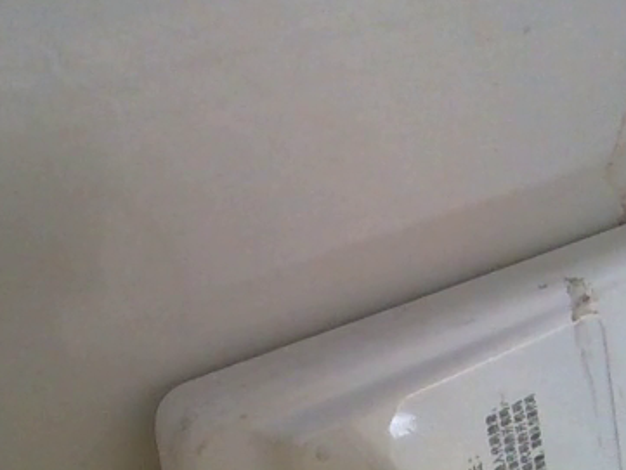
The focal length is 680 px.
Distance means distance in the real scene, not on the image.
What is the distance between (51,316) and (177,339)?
17 millimetres

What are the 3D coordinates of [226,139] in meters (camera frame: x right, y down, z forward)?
(-0.012, -0.013, 0.093)

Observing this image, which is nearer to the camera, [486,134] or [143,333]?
[143,333]

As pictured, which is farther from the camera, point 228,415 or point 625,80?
point 625,80

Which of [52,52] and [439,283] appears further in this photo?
[439,283]

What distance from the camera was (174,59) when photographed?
3.52 inches

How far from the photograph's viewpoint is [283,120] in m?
0.096

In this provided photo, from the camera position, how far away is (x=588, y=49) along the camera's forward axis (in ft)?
0.397

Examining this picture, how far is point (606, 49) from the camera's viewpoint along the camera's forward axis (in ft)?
0.402

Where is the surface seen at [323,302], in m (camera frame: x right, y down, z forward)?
(0.001, 0.010, 0.100)

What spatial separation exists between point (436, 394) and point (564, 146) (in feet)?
0.177

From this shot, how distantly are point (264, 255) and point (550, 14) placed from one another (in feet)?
0.209

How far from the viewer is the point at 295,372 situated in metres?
0.084

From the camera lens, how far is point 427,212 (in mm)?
107

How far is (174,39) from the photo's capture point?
0.089 metres

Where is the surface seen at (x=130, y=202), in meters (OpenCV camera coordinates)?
(-0.023, -0.004, 0.087)

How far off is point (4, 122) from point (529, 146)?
0.081 meters

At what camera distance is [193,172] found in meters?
0.091

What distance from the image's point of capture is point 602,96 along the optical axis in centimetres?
12.3

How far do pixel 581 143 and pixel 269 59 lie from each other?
59 millimetres

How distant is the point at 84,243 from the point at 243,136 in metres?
0.026
